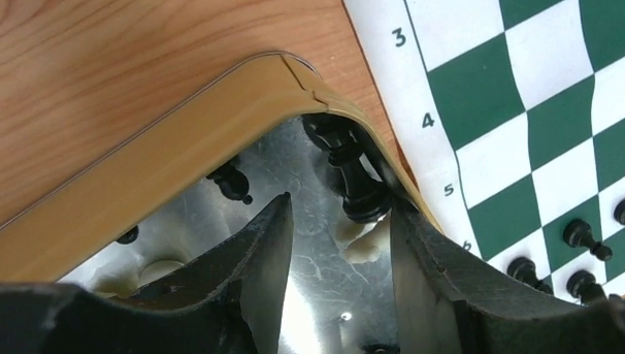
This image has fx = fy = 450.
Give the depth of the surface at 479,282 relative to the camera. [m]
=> I'd say 0.080 m.
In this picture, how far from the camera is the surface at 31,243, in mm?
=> Around 126 mm.
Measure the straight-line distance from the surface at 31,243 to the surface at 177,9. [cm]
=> Just about 7.8 cm.
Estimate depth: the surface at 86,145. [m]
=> 0.150 m, roughly.
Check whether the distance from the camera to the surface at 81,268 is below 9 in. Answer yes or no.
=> yes
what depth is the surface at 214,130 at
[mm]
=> I'd say 111 mm.
